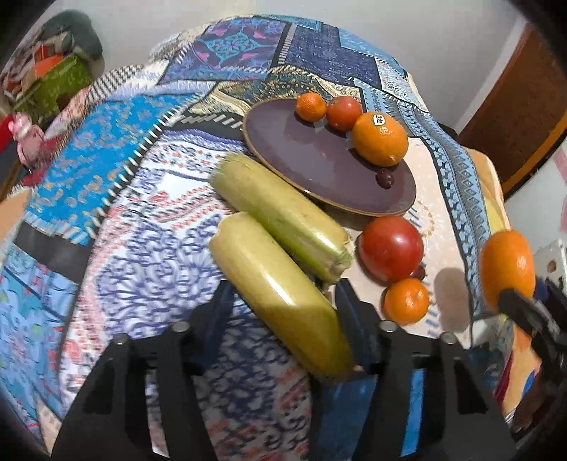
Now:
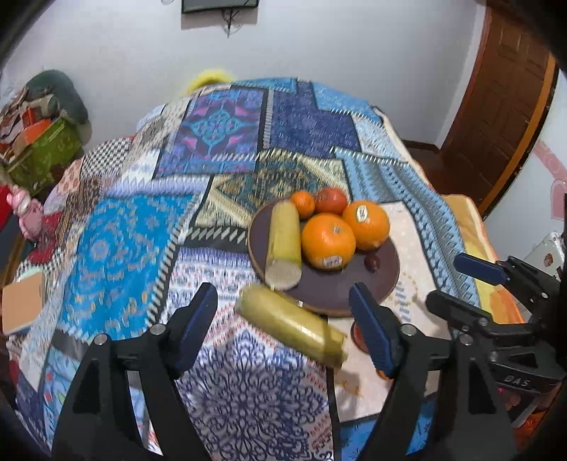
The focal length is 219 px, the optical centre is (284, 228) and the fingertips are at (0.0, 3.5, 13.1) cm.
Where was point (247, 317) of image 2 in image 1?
[221, 192]
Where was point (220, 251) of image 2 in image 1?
[209, 135]
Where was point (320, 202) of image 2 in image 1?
[332, 107]
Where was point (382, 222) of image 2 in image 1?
[401, 137]
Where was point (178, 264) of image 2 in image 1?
[158, 143]
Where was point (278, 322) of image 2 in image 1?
[261, 195]
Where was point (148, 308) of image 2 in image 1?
[111, 186]
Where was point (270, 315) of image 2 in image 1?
[253, 186]
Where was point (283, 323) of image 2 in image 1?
[268, 198]
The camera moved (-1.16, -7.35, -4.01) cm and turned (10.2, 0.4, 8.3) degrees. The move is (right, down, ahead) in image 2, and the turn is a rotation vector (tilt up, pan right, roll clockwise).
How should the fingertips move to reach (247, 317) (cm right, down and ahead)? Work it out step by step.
In image 1: (221, 192)
Lens distortion: too large to triangulate
Depth ≈ 18.7 cm
Right of the camera ≈ -3.4 cm
Down from the camera ≈ 8.2 cm
From the fingertips = (right, down, depth) − fingertips = (-3.4, 8.2, 18.7) − (0.0, 3.5, 13.1) = (-3.4, 4.7, 5.6) cm
Between the fingers? no
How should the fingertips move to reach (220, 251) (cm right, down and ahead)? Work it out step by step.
In image 1: (209, 135)
Lens distortion: too large to triangulate
Depth ≈ 24.5 cm
Right of the camera ≈ -7.4 cm
Down from the camera ≈ 2.6 cm
From the fingertips = (right, down, depth) − fingertips = (-7.4, 2.6, 24.5) − (0.0, 3.5, 13.1) = (-7.4, -0.9, 11.4) cm
Between the fingers? no
